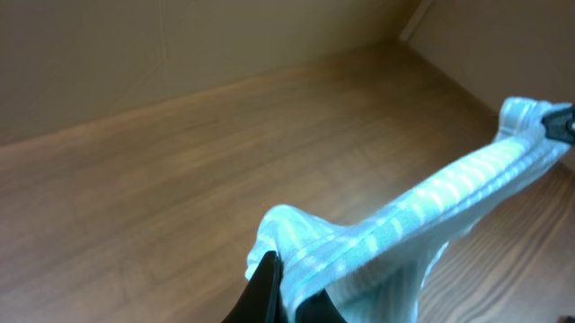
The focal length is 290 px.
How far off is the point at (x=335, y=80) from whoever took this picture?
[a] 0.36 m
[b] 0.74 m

b

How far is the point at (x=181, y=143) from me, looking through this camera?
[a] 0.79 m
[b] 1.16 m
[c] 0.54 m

c

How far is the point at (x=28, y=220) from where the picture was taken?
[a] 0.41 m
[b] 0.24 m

a

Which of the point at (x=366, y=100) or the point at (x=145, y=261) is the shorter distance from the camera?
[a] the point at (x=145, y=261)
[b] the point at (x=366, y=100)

a

